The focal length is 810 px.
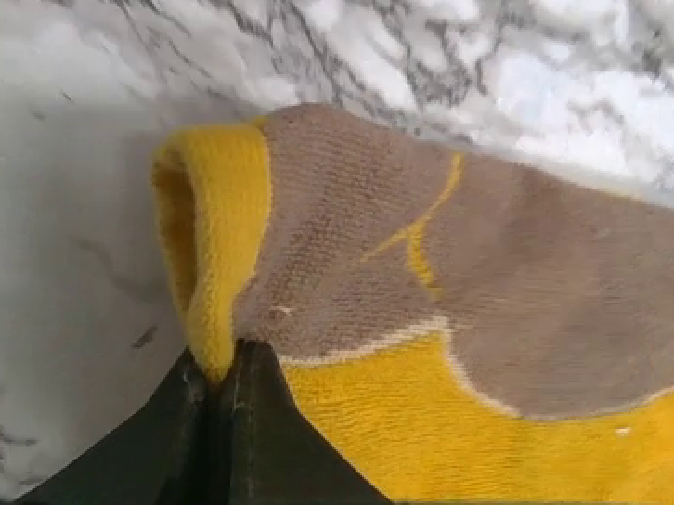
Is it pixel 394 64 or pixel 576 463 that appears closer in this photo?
pixel 394 64

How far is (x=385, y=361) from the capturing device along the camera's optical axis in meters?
0.187

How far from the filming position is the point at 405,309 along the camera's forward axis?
0.604ft

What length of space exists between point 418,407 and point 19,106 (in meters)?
0.113

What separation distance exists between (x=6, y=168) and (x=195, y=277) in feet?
0.138

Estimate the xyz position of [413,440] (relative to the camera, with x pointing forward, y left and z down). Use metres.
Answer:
(0.197, -0.018, 0.046)

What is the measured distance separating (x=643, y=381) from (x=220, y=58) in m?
0.145

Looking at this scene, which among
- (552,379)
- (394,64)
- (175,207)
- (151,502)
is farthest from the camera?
(552,379)

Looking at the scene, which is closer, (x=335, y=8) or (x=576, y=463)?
(x=335, y=8)

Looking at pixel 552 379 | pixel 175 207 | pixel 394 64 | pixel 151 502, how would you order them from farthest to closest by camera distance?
pixel 552 379 → pixel 394 64 → pixel 175 207 → pixel 151 502

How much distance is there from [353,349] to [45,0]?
9.7cm

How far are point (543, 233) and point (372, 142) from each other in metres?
0.054

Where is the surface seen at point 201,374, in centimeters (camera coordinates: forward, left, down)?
(12.3, 2.1, 1.9)

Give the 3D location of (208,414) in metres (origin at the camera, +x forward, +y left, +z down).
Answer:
(0.106, 0.017, 0.022)

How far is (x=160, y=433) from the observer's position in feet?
0.315

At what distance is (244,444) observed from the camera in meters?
0.093

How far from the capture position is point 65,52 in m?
0.151

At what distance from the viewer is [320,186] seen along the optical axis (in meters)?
0.161

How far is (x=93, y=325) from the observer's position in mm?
163

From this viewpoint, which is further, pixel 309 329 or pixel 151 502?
pixel 309 329

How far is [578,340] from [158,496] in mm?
156

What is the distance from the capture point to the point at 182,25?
0.160m

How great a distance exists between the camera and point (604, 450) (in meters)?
0.226
